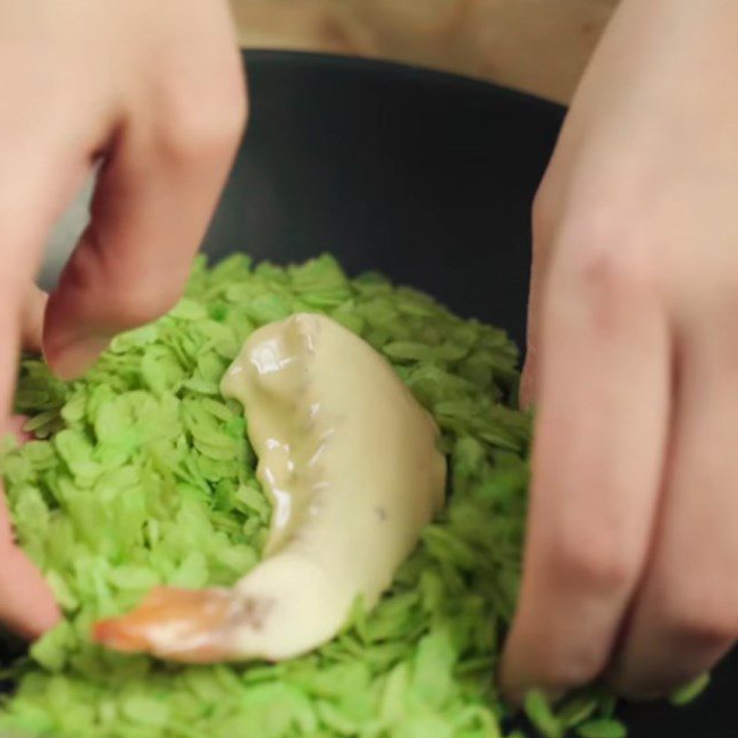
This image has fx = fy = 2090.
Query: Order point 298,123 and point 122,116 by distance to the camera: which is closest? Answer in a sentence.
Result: That would be point 122,116.
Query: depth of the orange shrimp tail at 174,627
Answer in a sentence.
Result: It's 39.1 centimetres away.
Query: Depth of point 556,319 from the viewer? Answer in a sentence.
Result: That's 37.9 centimetres.
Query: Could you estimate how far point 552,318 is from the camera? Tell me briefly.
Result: 38.0 centimetres from the camera.
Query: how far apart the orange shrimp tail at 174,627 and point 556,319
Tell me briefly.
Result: 9.1 centimetres
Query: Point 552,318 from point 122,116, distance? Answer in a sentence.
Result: I get 9.4 centimetres.
